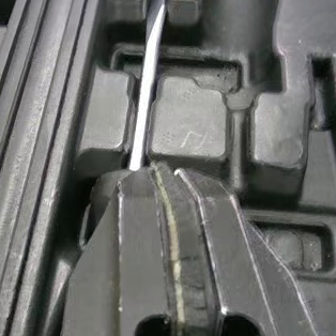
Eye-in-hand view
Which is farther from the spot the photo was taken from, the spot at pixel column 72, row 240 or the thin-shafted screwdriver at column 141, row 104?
the thin-shafted screwdriver at column 141, row 104
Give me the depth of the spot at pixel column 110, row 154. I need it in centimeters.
11.1 centimeters
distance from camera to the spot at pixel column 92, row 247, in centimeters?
6.5 centimeters
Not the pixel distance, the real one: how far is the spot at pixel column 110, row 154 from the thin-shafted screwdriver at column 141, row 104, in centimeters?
2.2 centimeters
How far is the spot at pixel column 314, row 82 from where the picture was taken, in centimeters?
13.4 centimeters
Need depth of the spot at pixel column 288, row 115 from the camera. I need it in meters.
0.123 meters
